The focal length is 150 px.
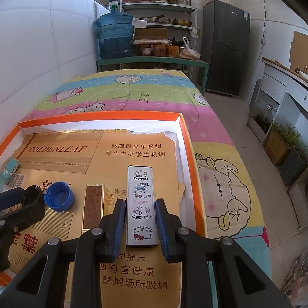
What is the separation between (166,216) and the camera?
0.094 m

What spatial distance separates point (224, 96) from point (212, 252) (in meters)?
2.260

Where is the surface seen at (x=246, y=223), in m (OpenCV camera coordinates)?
(0.101, 0.070, 0.119)

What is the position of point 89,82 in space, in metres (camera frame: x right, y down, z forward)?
(-0.215, -0.254, 0.427)

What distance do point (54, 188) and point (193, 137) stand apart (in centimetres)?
19.4

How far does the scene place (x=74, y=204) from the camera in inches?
4.87

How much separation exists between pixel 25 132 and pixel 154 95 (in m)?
0.299

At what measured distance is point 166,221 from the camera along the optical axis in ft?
0.287

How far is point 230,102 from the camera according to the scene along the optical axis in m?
1.723

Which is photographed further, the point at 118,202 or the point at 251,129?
the point at 251,129

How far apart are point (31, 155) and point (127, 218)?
0.617 feet

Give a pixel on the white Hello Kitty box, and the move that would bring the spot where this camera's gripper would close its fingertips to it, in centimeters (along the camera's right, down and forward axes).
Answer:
[142, 206], offset (0.1, -0.3, -0.9)

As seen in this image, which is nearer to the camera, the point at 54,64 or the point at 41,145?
the point at 41,145

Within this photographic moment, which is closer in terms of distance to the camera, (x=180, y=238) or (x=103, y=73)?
(x=180, y=238)

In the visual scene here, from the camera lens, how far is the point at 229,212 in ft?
0.422

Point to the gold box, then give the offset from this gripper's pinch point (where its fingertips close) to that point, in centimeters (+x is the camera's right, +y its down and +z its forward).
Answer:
(93, 207), offset (-3.9, -0.3, -2.0)

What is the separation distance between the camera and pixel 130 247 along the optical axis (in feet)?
0.325

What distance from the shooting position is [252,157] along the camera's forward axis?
0.976 metres

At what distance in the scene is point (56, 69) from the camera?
42.3cm
